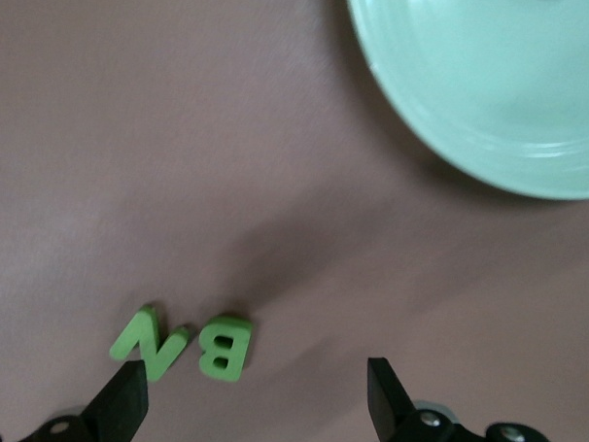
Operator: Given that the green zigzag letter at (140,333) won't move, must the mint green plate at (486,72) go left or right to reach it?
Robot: left
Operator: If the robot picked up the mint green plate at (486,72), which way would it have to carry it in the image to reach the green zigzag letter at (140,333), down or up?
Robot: down
